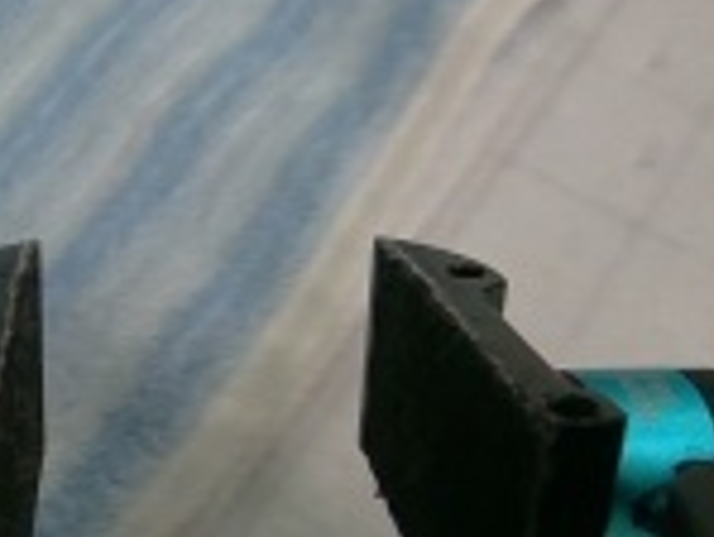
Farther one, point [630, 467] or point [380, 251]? It's point [380, 251].
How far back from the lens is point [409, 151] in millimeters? Estimated at 155 mm.
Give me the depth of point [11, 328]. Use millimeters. 85 mm, roughly.
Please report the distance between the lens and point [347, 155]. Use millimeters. I'd estimate 153 mm.
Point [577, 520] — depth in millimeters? It's 75 mm away.
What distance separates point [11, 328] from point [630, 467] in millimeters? Just about 49 mm.
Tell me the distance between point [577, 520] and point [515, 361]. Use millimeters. Looks like 12 mm.
